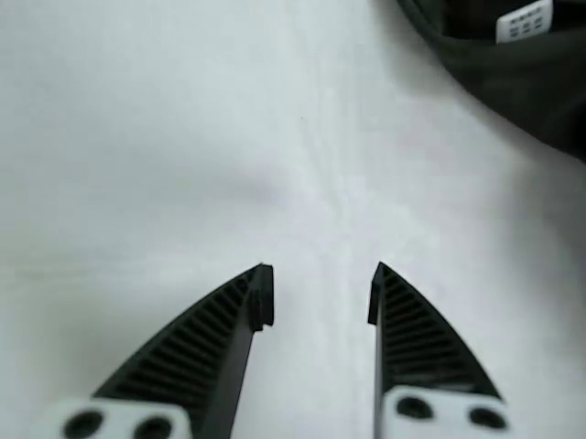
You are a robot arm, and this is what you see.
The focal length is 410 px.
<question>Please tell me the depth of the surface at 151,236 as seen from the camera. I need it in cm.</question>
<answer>18.5 centimeters from the camera.</answer>
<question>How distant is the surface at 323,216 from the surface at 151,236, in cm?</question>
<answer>Around 7.7 centimeters.</answer>
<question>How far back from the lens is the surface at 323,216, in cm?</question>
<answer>The surface at 323,216 sits about 17.3 centimeters away.</answer>
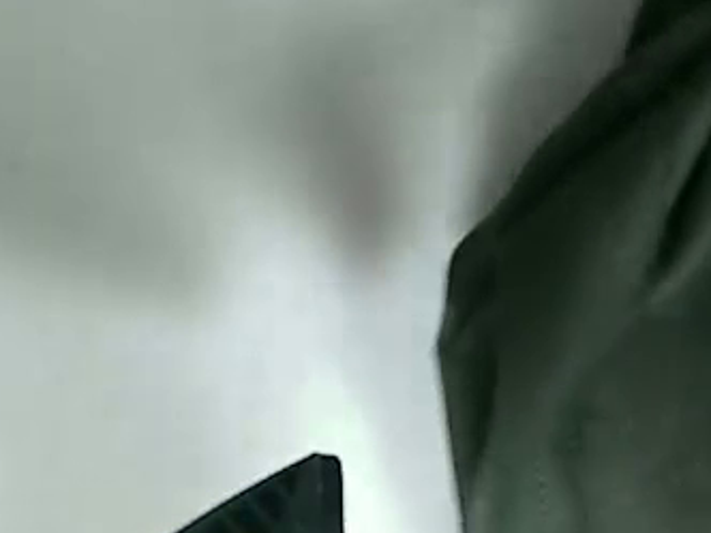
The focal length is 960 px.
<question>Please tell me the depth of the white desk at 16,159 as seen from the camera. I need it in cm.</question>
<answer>14.0 centimeters from the camera.</answer>
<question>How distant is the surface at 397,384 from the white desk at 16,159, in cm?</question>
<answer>Around 6.4 centimeters.</answer>
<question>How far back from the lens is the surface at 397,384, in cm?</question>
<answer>The surface at 397,384 sits about 14.8 centimeters away.</answer>
